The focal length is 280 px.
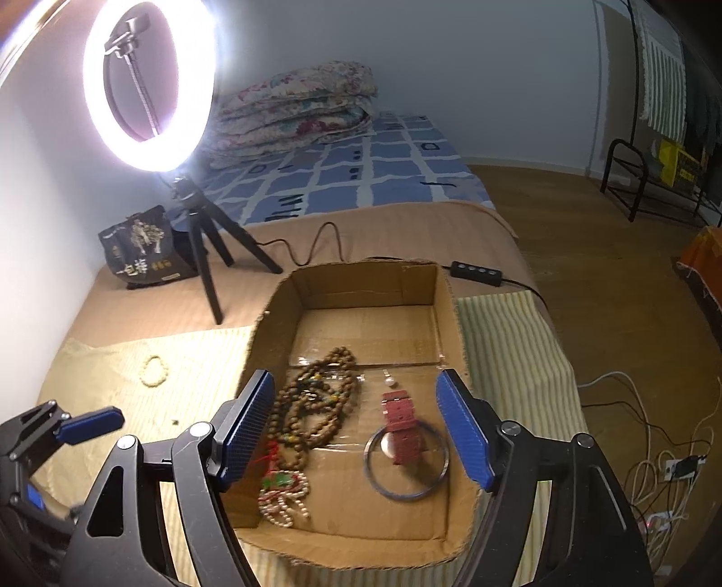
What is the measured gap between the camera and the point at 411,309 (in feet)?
0.977

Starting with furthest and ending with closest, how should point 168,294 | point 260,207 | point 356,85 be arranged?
point 356,85
point 260,207
point 168,294

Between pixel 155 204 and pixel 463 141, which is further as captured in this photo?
pixel 463 141

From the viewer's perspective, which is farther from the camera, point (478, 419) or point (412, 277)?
point (412, 277)

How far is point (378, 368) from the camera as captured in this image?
0.257 meters

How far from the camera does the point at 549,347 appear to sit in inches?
9.34

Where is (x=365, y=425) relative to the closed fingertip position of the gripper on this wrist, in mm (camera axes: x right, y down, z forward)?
(8, 71, 92)

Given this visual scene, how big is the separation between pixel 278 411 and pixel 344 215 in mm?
353

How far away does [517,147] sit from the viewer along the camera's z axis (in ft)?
3.962

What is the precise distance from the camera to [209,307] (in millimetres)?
377

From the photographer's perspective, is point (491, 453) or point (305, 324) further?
point (305, 324)

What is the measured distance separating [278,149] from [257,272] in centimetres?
75.3

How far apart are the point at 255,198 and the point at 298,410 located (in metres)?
0.583

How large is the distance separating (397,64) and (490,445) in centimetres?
150.2

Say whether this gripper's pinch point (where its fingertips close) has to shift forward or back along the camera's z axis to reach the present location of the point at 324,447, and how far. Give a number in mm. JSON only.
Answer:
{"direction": "forward", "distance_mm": 83}

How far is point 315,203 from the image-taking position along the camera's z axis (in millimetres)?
558

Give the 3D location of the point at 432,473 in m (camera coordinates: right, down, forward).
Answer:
(0.061, 0.135, 0.181)

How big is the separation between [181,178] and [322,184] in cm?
41.4

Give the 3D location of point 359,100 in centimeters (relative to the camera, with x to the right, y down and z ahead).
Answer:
(1.5, -69.0, 78.2)

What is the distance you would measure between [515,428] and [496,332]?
0.215 m

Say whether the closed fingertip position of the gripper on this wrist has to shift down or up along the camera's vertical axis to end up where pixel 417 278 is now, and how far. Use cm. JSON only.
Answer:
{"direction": "up", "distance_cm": 5.8}

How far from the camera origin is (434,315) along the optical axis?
285 mm

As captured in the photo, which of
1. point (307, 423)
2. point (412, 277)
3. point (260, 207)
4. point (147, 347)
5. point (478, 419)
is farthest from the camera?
point (260, 207)

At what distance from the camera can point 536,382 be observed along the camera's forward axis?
0.710 ft

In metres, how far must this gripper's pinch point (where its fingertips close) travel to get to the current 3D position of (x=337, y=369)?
0.136

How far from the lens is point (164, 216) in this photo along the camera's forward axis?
1.167 ft

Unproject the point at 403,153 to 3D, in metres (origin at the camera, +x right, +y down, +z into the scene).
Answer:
(0.140, -0.426, 0.723)
